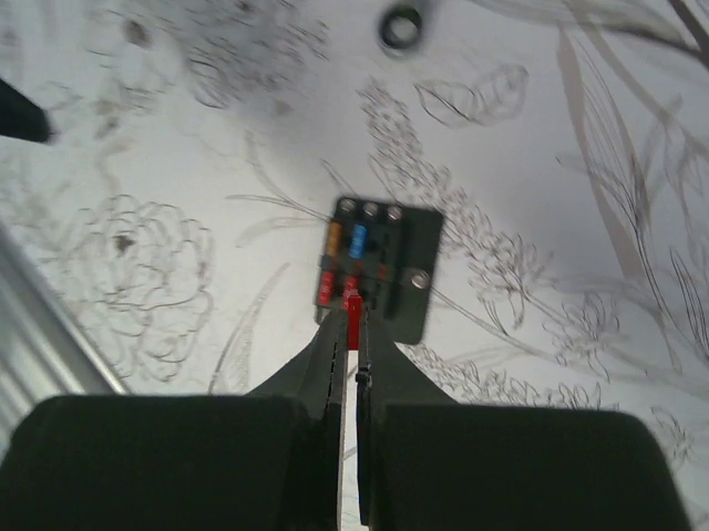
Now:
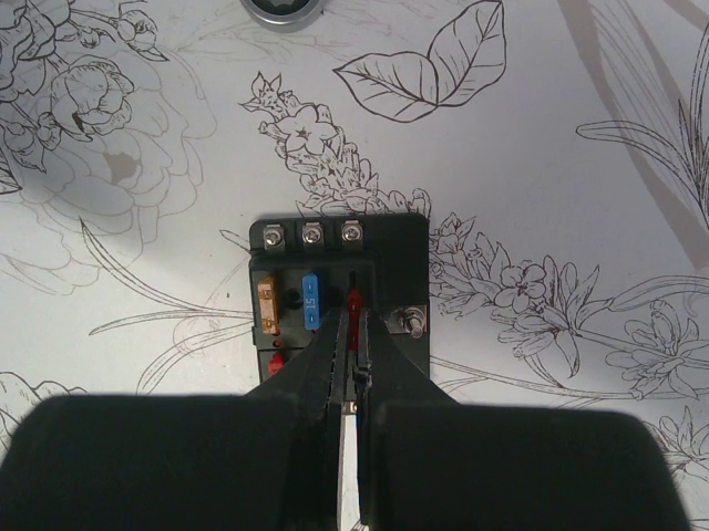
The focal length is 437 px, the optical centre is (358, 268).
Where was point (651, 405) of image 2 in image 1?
[571, 373]
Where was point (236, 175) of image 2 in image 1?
[341, 130]
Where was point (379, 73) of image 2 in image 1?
[440, 92]
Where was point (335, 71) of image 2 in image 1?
[414, 85]
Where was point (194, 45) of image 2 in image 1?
[344, 55]
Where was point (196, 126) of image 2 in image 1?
[329, 98]
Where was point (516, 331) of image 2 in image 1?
[483, 280]
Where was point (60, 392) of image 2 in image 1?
[196, 228]
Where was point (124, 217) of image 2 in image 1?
[272, 137]
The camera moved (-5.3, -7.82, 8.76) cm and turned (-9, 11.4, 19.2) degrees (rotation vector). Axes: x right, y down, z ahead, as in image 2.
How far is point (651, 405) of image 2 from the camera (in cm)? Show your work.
In image 1: (571, 373)
Lens distortion: small
Without the rotation = (571, 373) rotated by (9, -11.4, -19.2) degrees = (480, 243)
Shift in x = 480 - 651 = -171 px
Pixels from centre = 480 - 358 = 122 px
Depth = (focal length × move right - pixels from centre × move ahead) / shift = (437 × (-5.3) - 122 × 8.76) / (-171) = (-2316.1 - 1068.72) / (-171) = -3384.82 / (-171) = 19.8 cm
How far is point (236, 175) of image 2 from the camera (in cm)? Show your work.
In image 1: (341, 130)
Lens distortion: small
Without the rotation = (341, 130) rotated by (9, -11.4, -19.2) degrees = (187, 74)
Shift in y = 74 - 175 = -101 px
Pixels from centre = 74 - 268 = -194 px
Depth = (focal length × move down - pixels from centre × move ahead) / shift = (437 × (-7.82) - (-194) × 8.76) / (-101) = (-3417.34 - (-1699.44)) / (-101) = -1717.9 / (-101) = 17.0 cm
